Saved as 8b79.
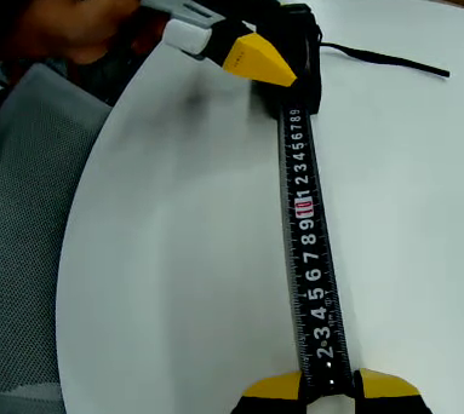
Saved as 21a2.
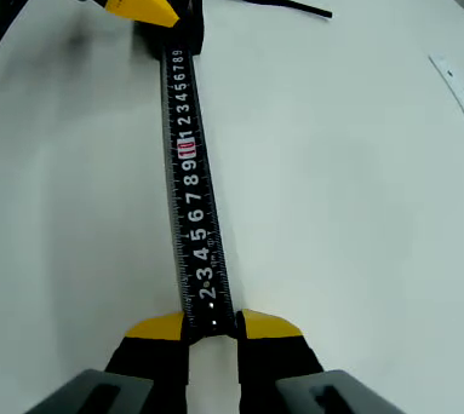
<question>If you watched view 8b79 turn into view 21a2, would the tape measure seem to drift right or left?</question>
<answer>Left.</answer>
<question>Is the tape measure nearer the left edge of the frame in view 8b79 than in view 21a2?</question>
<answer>No.</answer>
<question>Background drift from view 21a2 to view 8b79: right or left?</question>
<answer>Right.</answer>
